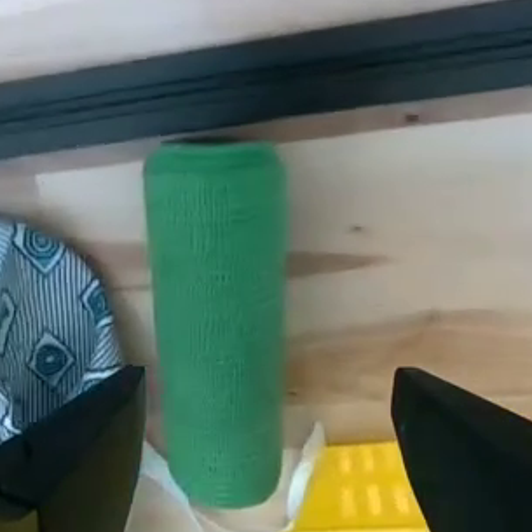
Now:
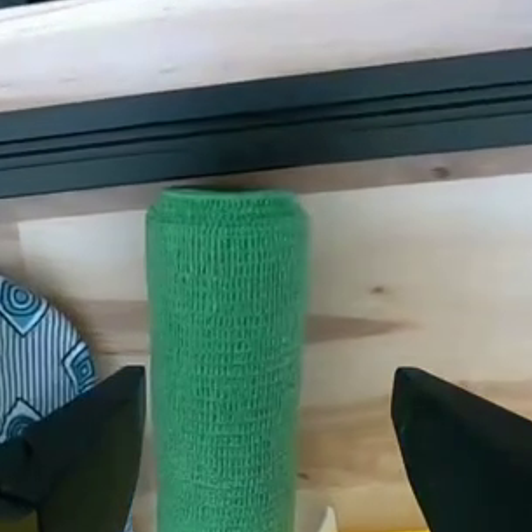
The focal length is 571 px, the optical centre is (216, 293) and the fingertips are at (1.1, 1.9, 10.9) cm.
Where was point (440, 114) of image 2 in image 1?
[418, 65]
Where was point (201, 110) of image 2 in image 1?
[189, 72]
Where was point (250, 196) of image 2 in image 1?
[232, 148]
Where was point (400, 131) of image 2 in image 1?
[377, 83]
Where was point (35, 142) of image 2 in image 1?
[47, 106]
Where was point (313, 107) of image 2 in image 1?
[297, 65]
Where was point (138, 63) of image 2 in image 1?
[135, 28]
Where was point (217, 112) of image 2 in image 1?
[206, 73]
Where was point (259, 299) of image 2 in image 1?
[240, 239]
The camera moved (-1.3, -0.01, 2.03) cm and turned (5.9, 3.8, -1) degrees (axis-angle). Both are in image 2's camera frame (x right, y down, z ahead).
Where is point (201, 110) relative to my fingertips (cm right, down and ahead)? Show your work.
Match in image 1: (189, 72)
Lens distortion: small
Corrected for the turn = (189, 72) rotated by (-5.9, -3.8, 1) degrees = (156, 136)
Shift in x = 156 - 201 = -45 px
Pixels from centre = 156 - 216 = -60 px
Depth = (focal length * move right - pixels from centre * move ahead) / shift = (571 * (-1.3) - (-60) * 2.03) / (-45) = (-742.3 - (-121.8)) / (-45) = -620.5 / (-45) = 13.8 cm
Right of the camera = (x - centre x) * depth / focal length = (201 - 216) * 13.8 / 571 = -0.4 cm
Down from the camera = (y - centre y) * depth / focal length = (110 - 293) * 13.8 / 571 = -4.4 cm
Offset = (right, down, depth) - fingertips = (-0.4, -4.4, 13.8) - (1.1, 1.9, 10.9) = (-1.5, -6.3, 2.9) cm
Would closing now pinch that exact spot? no
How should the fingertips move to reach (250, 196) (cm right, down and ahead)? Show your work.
Match in image 1: (232, 148)
Lens distortion: small
Corrected for the turn = (232, 148) rotated by (-5.9, -3.8, 1) degrees = (196, 209)
Shift in x = 196 - 250 = -54 px
Pixels from centre = 196 - 216 = -20 px
Depth = (focal length * move right - pixels from centre * move ahead) / shift = (571 * (-1.3) - (-20) * 2.03) / (-54) = (-742.3 - (-40.6)) / (-54) = -701.7 / (-54) = 13.0 cm
Right of the camera = (x - centre x) * depth / focal length = (250 - 216) * 13.0 / 571 = 0.8 cm
Down from the camera = (y - centre y) * depth / focal length = (196 - 293) * 13.0 / 571 = -2.2 cm
Offset = (right, down, depth) - fingertips = (0.8, -2.2, 13.0) - (1.1, 1.9, 10.9) = (-0.3, -4.1, 2.1) cm
Would closing now pinch that exact spot? no
